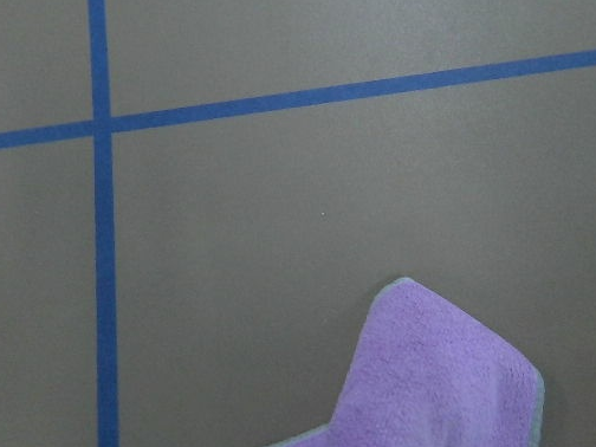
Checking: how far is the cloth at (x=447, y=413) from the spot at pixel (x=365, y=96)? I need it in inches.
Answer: 6.6 in
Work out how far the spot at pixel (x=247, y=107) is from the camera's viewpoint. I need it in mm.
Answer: 298 mm
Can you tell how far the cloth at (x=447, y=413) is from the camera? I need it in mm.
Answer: 239 mm
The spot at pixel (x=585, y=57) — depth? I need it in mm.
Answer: 301 mm
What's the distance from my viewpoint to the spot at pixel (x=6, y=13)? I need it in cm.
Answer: 32.0 cm
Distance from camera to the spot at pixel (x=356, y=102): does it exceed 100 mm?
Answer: Yes
